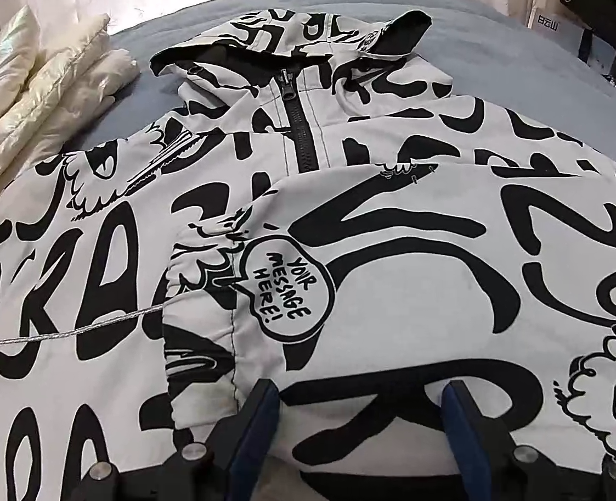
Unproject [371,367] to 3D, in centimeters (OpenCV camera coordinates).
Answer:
(2.4, 4.4, 12.1)

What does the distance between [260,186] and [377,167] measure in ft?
0.226

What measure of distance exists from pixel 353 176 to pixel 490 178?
85 millimetres

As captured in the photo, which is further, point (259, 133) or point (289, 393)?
point (259, 133)

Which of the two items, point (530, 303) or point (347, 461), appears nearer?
point (347, 461)

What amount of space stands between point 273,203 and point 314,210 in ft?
0.069

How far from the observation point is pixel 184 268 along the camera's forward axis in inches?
5.82

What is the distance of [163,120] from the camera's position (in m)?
0.257

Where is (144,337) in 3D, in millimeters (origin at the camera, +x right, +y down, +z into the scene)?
(-82, 39, 150)

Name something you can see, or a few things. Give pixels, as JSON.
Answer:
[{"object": "cream puffer jacket", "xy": [18, 112]}]

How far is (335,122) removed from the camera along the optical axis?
0.240 metres

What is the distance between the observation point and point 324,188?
0.585 feet

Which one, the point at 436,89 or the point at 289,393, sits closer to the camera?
the point at 289,393

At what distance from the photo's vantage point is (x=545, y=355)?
0.117 metres

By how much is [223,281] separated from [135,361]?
0.061 metres

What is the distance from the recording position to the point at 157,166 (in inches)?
8.90

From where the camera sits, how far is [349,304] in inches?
5.50

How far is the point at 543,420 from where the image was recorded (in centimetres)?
10.0
